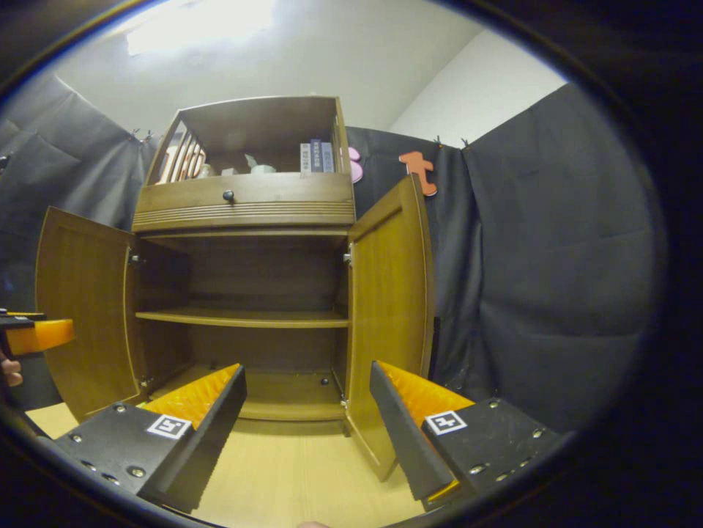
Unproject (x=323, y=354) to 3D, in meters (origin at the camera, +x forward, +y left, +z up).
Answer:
(0.822, 0.095, -0.388)

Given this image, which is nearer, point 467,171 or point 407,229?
point 407,229

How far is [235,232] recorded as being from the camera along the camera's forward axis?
1.514 feet

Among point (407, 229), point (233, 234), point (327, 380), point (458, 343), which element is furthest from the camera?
point (458, 343)

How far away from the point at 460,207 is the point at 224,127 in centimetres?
118.9

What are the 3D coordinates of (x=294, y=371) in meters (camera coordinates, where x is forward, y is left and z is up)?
(0.784, 0.202, -0.464)

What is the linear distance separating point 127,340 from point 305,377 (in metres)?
0.61

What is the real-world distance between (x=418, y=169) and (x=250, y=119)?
85.9 centimetres

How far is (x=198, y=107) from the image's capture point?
1.684 feet

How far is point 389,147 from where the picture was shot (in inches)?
44.09

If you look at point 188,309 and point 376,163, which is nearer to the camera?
point 188,309

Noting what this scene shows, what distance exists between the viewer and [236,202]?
456mm

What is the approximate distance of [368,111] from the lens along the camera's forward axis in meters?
2.20

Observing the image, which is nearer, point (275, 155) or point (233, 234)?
point (233, 234)

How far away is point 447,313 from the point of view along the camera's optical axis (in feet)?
3.30

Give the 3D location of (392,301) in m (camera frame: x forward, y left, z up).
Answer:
(0.320, -0.059, -0.059)

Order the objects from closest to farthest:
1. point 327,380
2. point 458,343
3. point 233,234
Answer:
point 233,234
point 327,380
point 458,343

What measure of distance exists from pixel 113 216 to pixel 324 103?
96.5cm

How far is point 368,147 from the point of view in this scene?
108.3 centimetres

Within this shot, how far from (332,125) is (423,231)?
0.75 meters

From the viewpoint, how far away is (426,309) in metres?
0.24

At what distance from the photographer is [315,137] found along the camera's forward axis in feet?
2.75

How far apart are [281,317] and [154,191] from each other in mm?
507
